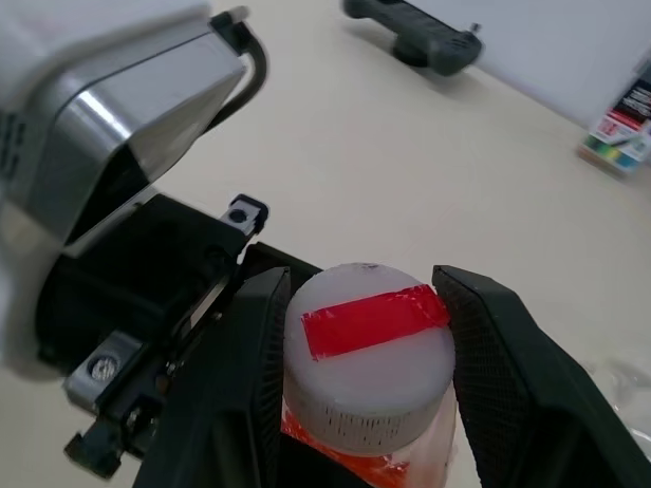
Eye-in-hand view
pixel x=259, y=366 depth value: 6.5 cm
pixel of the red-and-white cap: x=370, y=337
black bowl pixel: black bowl not visible
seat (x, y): no seat in view
